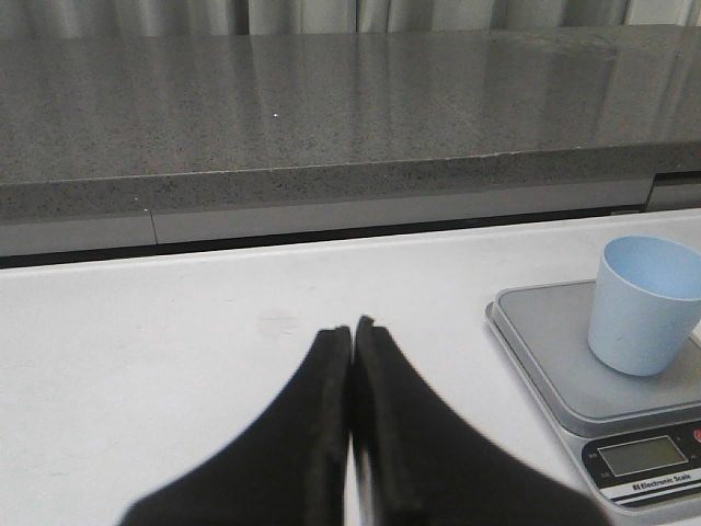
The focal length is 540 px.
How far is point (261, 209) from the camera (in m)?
0.58
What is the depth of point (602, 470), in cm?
34.9
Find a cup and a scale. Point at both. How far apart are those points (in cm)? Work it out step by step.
Cup: pixel (646, 309), depth ≈ 34.7 cm
Scale: pixel (629, 430), depth ≈ 36.9 cm
Difference in the image plane ≈ 8.5 cm
Depth difference = 36.9 - 34.7 = 2.2 cm
Distance = sqrt(difference in the image plane^2 + depth difference^2) = sqrt(8.5^2 + 2.2^2) = 8.8 cm
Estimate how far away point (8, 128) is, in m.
0.63
